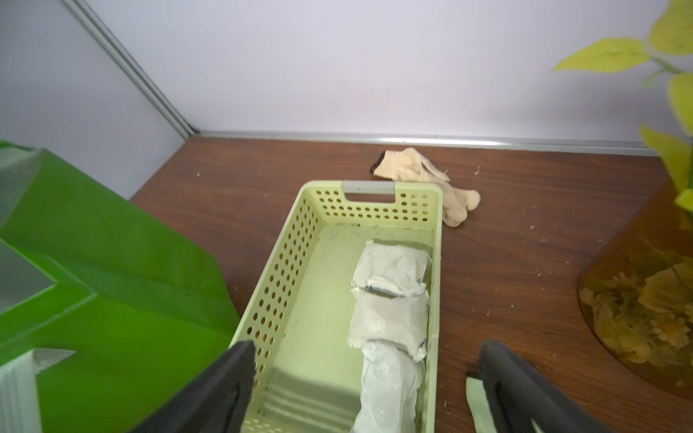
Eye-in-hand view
<question>Straight-line from the fingertips, is the beige glove at <412, 169> further than 250 mm away? True or false?</question>
<answer>true</answer>
<question>Toward which side of the frame must the beige glove at <412, 169> be moved to get to the pale green basket at <285, 262>? Say left or right.</question>
<answer>left</answer>
<question>Up or down in the image: which way must the beige glove at <412, 169> move to reach the pale green basket at <285, 262>?</question>
<answer>down</answer>
